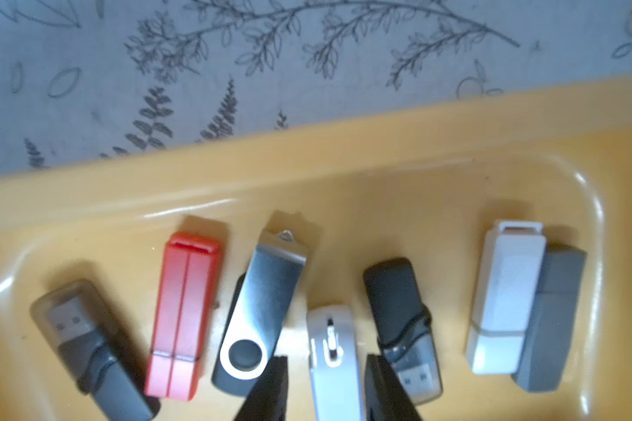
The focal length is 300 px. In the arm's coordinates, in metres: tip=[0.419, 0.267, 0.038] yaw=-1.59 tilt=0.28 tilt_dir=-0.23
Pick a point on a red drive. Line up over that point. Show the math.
Red drive: at (183, 318)
Spot straight below the gripper: (326, 355)
Offset right in the picture ≈ -0.048 m
Offset up in the picture ≈ 0.013 m
Picture right, in the arm's axes = (cos(yaw), sin(yaw)) = (cos(-1.59), sin(-1.59)) = (-0.019, -1.000)
Picture up, in the arm's axes = (-sin(yaw), cos(yaw)) = (1.000, -0.019)
Move = offset right · picture right + offset up · picture up = -0.048 · (-0.019, -1.000) + 0.013 · (1.000, -0.019) = (0.014, 0.048) m
Goal = tip + move = (0.419, 0.267) + (0.014, 0.048) = (0.433, 0.315) m
Length of the move = √(0.014² + 0.048²) = 0.050 m
Lined up before the move (within 0.02 m)? 0.050 ≥ 0.02, so no
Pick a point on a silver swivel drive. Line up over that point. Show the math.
Silver swivel drive: at (262, 305)
Spot straight below the gripper: (326, 355)
Offset right in the picture ≈ -0.021 m
Offset up in the picture ≈ 0.018 m
Picture right, in the arm's axes = (cos(yaw), sin(yaw)) = (cos(-1.59), sin(-1.59)) = (-0.019, -1.000)
Picture up, in the arm's axes = (-sin(yaw), cos(yaw)) = (1.000, -0.019)
Move = offset right · picture right + offset up · picture up = -0.021 · (-0.019, -1.000) + 0.018 · (1.000, -0.019) = (0.018, 0.021) m
Goal = tip + move = (0.419, 0.267) + (0.018, 0.021) = (0.437, 0.288) m
Length of the move = √(0.018² + 0.021²) = 0.028 m
Lined up before the move (within 0.02 m)? 0.028 ≥ 0.02, so no
